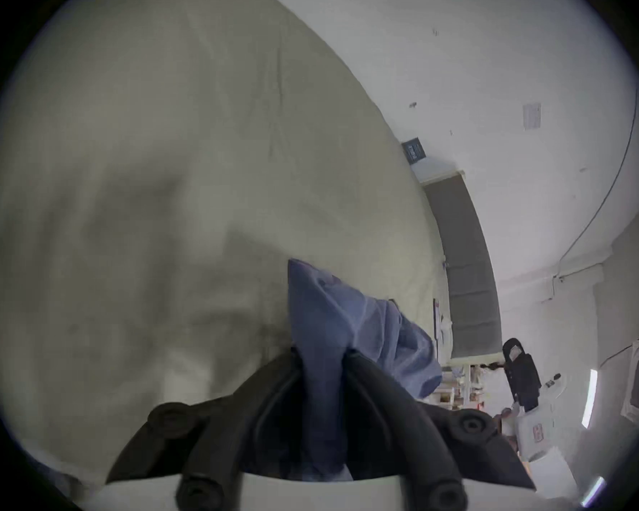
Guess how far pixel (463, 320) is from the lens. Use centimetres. 83.4 cm.
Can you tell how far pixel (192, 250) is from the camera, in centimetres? 10.2 cm.
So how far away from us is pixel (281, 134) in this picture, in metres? 0.183 m.
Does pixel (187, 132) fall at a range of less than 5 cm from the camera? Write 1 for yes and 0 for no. 0
